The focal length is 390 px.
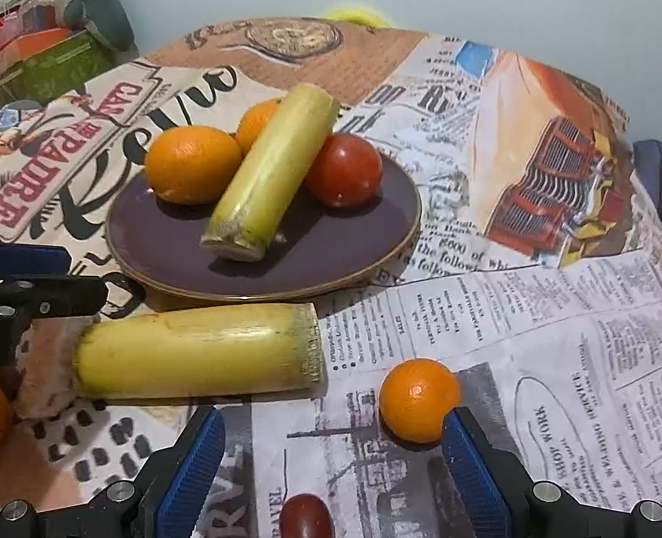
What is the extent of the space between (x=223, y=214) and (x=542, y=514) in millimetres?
173

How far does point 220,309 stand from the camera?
155mm

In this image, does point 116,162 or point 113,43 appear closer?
point 116,162

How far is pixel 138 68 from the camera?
0.421 m

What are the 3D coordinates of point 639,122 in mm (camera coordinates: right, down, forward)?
(1081, -565, 992)

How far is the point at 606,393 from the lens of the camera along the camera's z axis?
15.6 centimetres

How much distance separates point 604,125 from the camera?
1.211 feet

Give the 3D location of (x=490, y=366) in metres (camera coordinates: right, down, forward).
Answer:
(0.076, 0.045, 0.170)

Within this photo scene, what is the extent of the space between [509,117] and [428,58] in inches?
6.84

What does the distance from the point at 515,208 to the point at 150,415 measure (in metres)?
0.255

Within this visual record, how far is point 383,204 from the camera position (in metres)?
0.241

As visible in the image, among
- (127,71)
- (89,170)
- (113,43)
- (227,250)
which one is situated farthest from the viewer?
(113,43)

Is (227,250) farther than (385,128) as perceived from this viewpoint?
No

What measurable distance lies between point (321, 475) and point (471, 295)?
0.394ft

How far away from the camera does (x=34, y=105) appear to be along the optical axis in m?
0.543

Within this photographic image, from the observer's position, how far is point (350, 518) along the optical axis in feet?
0.408

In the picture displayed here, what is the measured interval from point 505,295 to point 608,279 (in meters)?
0.086

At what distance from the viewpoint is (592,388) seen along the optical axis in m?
0.158

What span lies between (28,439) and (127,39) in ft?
5.255

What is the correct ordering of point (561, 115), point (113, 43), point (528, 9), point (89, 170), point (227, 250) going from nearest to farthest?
point (227, 250) → point (89, 170) → point (561, 115) → point (528, 9) → point (113, 43)

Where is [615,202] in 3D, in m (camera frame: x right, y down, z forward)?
(0.248, -0.067, 0.274)

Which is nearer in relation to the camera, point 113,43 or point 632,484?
point 632,484

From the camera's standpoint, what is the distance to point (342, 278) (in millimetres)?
178
